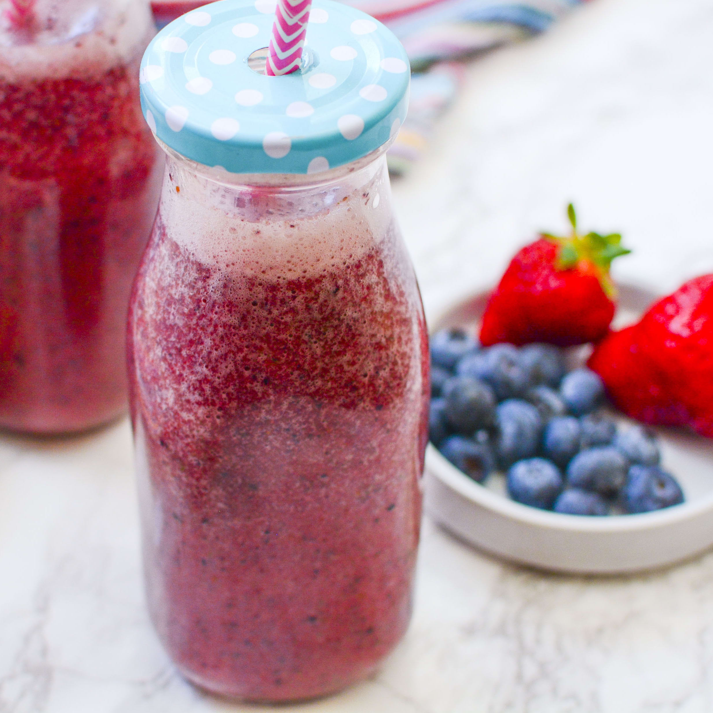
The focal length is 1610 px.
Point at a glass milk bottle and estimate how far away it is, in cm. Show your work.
Pixel: (280, 357)
Edges: (269, 3), (280, 696)
Span in pixels = sqrt((280 - 269)^2 + (696 - 3)^2) = 693 px
Real span ≈ 14.2 cm
Distance from the camera = focal length * real span / span in pixels = 1610 * 14.2 / 693 = 33.0 cm
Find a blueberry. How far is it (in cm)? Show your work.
Pixel: (517, 432)
Edges: (511, 465), (521, 399)
Span in pixels = sqrt((521 - 511)^2 + (465 - 399)^2) = 67 px
Real span ≈ 1.7 cm
Distance from the camera = focal length * real span / span in pixels = 1610 * 1.7 / 67 = 40.9 cm
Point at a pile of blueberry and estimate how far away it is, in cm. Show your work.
Pixel: (541, 429)
Edges: (432, 366), (676, 504)
Span in pixels = sqrt((676 - 432)^2 + (504 - 366)^2) = 280 px
Real span ≈ 7.2 cm
Distance from the camera = focal length * real span / span in pixels = 1610 * 7.2 / 280 = 41.4 cm
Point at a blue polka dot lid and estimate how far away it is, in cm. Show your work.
Pixel: (273, 108)
Edges: (142, 87), (406, 89)
Span in pixels = sqrt((406 - 142)^2 + (89 - 87)^2) = 264 px
Real span ≈ 5.0 cm
Distance from the camera = focal length * real span / span in pixels = 1610 * 5.0 / 264 = 30.5 cm
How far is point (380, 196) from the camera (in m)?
0.328
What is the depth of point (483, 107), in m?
0.555
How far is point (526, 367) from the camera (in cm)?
42.8
